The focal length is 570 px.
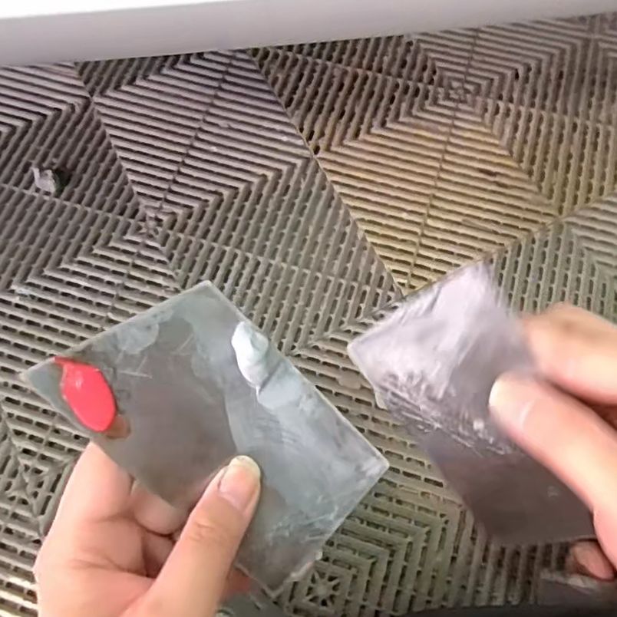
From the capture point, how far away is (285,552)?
0.24m

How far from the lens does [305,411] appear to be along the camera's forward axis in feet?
0.80

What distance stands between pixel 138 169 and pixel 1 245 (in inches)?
6.57

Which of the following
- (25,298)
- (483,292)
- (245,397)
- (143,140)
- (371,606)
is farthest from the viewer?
(143,140)

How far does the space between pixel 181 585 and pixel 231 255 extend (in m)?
0.45

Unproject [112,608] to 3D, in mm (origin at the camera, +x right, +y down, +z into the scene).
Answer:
(-69, 106, 202)

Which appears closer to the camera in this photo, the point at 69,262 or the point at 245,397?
the point at 245,397

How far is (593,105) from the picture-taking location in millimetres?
694

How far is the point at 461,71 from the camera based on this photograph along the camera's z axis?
0.71 metres

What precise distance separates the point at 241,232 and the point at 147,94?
21.9 cm

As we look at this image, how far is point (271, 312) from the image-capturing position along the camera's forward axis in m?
0.60

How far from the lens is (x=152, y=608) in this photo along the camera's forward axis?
0.635 feet

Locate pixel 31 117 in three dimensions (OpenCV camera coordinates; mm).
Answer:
(-324, -223, 672)

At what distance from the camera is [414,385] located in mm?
253

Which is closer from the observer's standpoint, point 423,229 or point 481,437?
point 481,437

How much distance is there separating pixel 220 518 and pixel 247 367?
58 mm

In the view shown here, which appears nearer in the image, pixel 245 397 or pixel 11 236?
pixel 245 397

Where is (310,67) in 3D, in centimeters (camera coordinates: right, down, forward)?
(0.2, -29.4, 70.2)

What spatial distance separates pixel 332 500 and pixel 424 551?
31.4 cm

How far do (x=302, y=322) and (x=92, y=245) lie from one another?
9.59 inches

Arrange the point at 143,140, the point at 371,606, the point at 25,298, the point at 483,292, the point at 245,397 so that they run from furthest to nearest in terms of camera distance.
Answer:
the point at 143,140
the point at 25,298
the point at 371,606
the point at 245,397
the point at 483,292

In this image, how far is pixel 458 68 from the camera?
0.71 m

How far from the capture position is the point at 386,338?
0.24m
